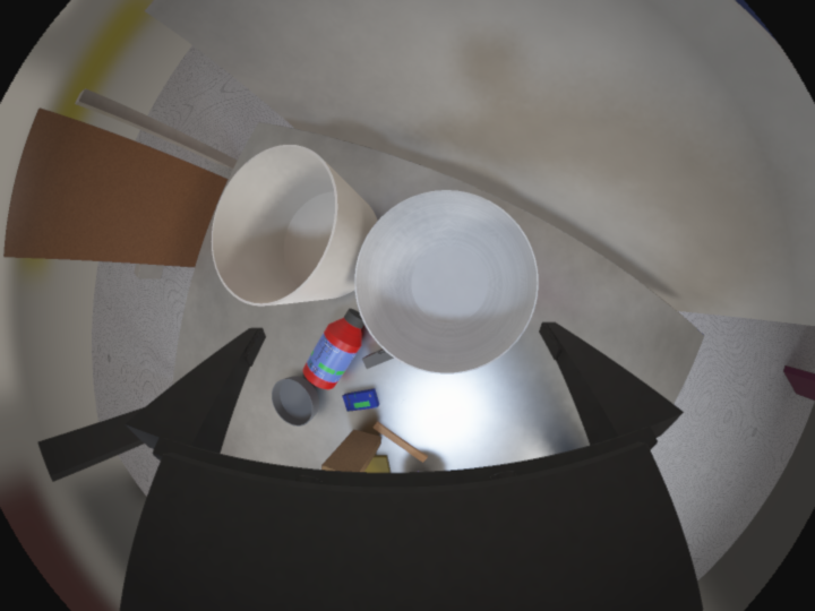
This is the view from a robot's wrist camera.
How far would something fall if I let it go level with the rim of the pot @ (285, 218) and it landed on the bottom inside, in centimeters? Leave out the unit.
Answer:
15.3
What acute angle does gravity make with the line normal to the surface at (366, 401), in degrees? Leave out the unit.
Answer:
0
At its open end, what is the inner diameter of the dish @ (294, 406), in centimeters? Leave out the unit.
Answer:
8.1
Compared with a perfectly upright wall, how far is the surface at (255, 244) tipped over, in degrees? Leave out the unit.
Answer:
2
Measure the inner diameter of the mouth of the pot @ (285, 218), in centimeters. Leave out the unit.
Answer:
17.8
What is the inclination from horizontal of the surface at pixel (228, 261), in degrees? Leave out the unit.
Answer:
89
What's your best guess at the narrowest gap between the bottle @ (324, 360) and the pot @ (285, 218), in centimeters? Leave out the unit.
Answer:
2.4
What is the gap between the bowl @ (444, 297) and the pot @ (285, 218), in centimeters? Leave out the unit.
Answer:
0.7
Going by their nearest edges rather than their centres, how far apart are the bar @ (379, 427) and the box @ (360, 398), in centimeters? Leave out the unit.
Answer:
2.7
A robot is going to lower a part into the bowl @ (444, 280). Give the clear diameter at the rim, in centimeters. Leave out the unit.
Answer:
19.7
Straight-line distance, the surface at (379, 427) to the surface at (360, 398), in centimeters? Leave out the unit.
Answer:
5.6
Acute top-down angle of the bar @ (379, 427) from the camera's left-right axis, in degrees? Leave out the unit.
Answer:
35
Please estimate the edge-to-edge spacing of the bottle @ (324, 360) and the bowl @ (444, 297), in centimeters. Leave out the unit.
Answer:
3.2
